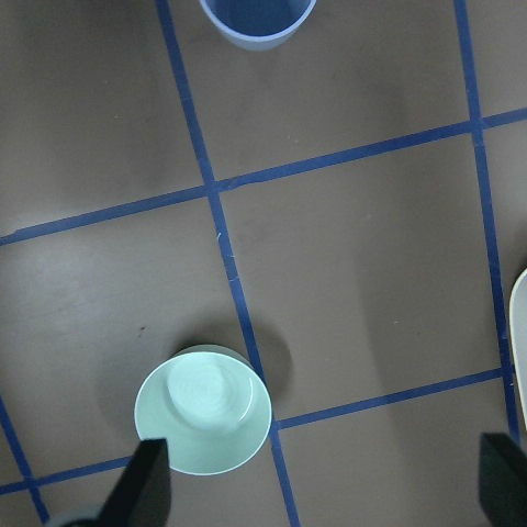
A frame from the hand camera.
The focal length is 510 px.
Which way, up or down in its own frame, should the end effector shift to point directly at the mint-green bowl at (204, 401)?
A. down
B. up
A
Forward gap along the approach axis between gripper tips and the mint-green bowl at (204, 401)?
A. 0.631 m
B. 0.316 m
B
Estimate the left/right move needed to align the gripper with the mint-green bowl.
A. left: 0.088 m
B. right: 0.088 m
A
